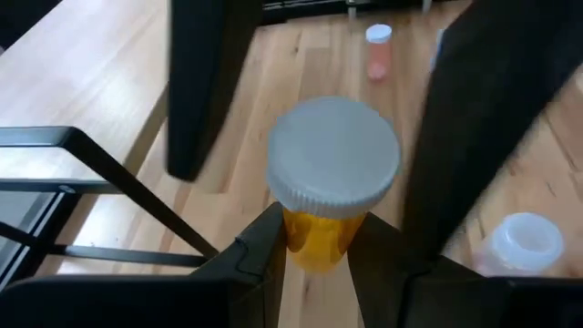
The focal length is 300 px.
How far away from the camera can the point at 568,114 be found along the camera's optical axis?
28.2cm

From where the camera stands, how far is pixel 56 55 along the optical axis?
239 millimetres

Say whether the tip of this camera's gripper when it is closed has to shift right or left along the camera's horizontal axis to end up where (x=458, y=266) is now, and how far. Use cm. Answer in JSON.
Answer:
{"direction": "right", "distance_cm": 2.6}

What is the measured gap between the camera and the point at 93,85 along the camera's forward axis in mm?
201

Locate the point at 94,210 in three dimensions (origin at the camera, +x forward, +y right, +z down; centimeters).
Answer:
(32.7, -22.2, 4.9)

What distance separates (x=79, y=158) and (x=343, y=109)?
4.71 inches

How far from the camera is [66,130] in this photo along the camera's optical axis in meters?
0.122

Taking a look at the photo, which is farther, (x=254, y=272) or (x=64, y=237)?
(x=64, y=237)

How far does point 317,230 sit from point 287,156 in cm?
2.4

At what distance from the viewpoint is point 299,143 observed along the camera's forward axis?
0.209ft

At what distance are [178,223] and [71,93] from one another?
11.7 cm

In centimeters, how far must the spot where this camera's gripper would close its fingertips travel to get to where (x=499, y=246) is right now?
14.3

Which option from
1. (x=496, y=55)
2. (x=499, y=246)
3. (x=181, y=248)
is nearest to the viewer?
(x=496, y=55)

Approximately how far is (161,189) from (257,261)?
0.969 ft

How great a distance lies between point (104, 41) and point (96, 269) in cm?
21.0

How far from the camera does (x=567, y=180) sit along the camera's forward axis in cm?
24.6

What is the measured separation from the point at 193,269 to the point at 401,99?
0.919ft

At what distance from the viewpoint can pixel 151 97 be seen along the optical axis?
0.592 feet

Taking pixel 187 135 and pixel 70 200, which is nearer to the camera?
pixel 187 135

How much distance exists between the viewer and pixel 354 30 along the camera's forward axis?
0.430 m

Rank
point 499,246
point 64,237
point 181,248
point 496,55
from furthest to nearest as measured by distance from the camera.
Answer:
1. point 64,237
2. point 181,248
3. point 499,246
4. point 496,55

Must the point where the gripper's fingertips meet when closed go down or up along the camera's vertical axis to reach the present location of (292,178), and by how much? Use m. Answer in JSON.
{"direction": "up", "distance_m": 0.017}

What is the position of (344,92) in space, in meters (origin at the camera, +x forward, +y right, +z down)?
(0.359, 0.062, -0.090)

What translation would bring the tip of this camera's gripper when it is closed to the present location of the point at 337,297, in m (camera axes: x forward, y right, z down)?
(0.119, 0.024, 0.083)

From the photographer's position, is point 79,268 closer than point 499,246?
No

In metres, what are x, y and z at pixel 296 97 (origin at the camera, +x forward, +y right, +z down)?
(0.370, 0.004, -0.086)

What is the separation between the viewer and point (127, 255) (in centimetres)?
28.4
